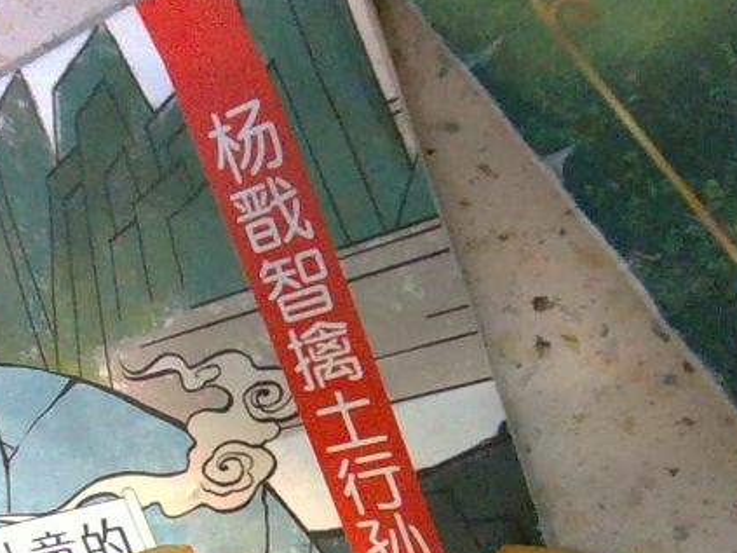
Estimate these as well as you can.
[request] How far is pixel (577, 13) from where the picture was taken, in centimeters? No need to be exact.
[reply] Roughly 6 cm from the viewpoint.
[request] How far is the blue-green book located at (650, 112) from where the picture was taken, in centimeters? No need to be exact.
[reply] Roughly 6 cm from the viewpoint.
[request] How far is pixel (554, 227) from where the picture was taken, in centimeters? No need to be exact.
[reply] Roughly 8 cm from the viewpoint.
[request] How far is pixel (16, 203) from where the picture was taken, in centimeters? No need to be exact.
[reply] Roughly 10 cm from the viewpoint.
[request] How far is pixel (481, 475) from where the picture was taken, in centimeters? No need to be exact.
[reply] Roughly 9 cm from the viewpoint.
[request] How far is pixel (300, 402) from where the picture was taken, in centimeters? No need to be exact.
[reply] Roughly 9 cm from the viewpoint.
